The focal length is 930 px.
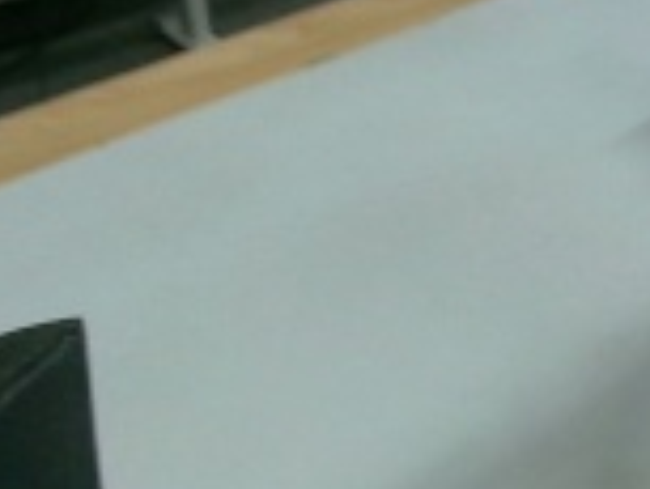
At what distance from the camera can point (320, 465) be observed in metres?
0.28

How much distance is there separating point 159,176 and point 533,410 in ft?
0.68

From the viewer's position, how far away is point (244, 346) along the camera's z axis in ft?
1.08

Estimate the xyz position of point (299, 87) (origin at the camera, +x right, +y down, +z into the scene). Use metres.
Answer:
(-0.011, -0.079, 0.482)

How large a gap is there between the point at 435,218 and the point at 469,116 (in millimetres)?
87

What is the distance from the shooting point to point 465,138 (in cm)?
43.2

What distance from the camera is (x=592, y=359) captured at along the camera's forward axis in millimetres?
309

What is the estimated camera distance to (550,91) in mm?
462

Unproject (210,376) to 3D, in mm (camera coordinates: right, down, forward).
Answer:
(-38, 45, 317)

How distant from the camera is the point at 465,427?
28.9 centimetres

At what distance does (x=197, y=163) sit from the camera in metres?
0.43

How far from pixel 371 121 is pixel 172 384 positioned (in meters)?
0.19

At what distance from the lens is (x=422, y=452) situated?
11.10 inches

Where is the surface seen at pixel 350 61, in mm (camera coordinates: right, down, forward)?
(15, -96, 502)

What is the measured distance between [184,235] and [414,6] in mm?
290

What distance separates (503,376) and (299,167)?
156mm

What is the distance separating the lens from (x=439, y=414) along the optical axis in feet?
0.97

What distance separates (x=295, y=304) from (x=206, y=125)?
0.14 meters
